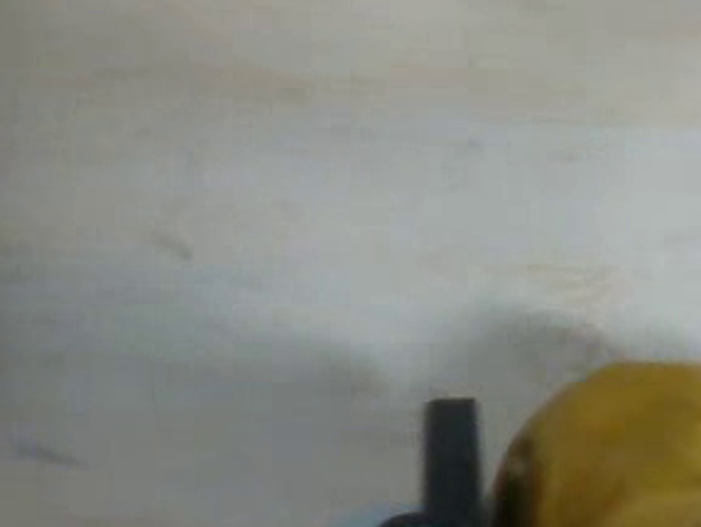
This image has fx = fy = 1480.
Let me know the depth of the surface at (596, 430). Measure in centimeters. about 17.9cm
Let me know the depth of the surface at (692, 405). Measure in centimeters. about 17.9cm
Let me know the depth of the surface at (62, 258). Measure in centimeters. about 22.9cm
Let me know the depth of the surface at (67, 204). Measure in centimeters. about 23.0cm
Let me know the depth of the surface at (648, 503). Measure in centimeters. about 16.5cm
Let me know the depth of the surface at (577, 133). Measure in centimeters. about 23.6cm
